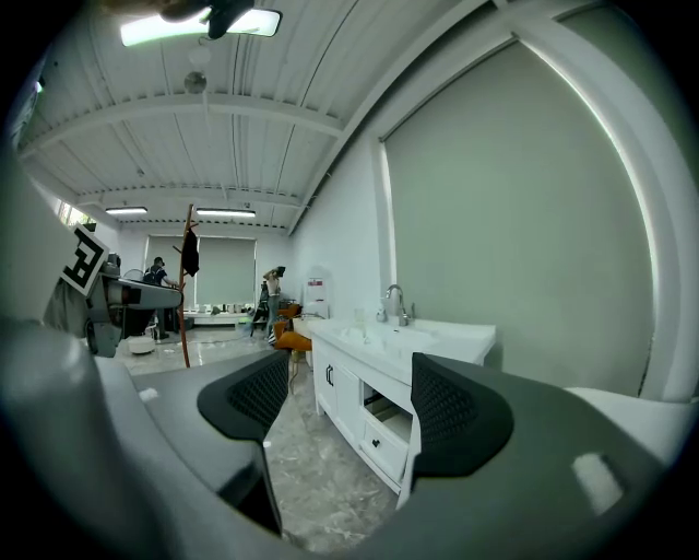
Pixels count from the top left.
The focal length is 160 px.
### What's the depth of the surface at (403,182) in this frame? Report lengths in feet. Leave out the unit.
4.0

### quick q: the surface at (232,187) under 16 ft from the cam?
yes

### In this picture, how far from the camera is the surface at (346,205)? Report lengths in feet. Leave out the unit.
5.7

### I'd like to know which is nearer the camera: the surface at (416,182) or the surface at (229,307).
surface at (416,182)

### If you measured straight from the surface at (346,205) to the surface at (238,198) with a ruler, what would you get? Report lengths in feet. Leave out the unit.
7.4

### What's the camera's distance to the surface at (225,238)? Report lengths in feet. Leave out the unit.
13.0

### what depth is the surface at (238,198) at
Report lengths in feet. Leave out the unit.
8.3

### How far is the surface at (229,307) away from the surface at (225,238)? Report lengths in feet. Leave out the unit.
6.4

